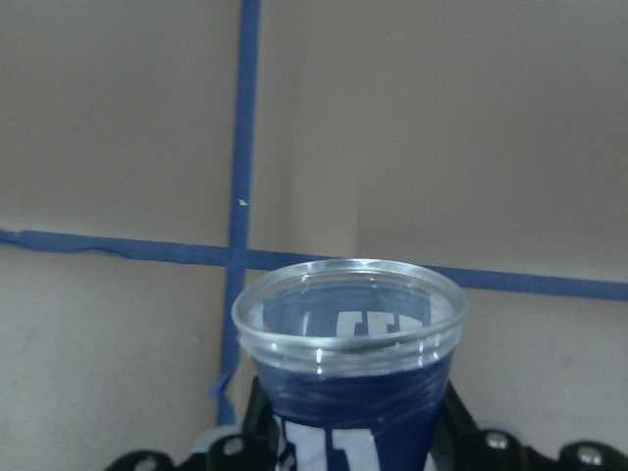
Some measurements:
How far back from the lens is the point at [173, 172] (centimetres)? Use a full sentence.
The depth at the point at [173, 172] is 22.3 centimetres.
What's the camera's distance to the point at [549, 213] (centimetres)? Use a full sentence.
In camera coordinates, the point at [549, 213] has a depth of 23.7 centimetres.
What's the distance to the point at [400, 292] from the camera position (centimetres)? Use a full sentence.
The point at [400, 292] is at a depth of 17.5 centimetres.
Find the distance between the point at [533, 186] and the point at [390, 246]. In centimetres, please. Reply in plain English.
Straight-line distance, the point at [533, 186] to the point at [390, 246]: 8.1 centimetres.
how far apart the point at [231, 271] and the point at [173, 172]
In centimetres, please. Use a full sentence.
Taking depth into account, the point at [231, 271] and the point at [173, 172] are 5.7 centimetres apart.
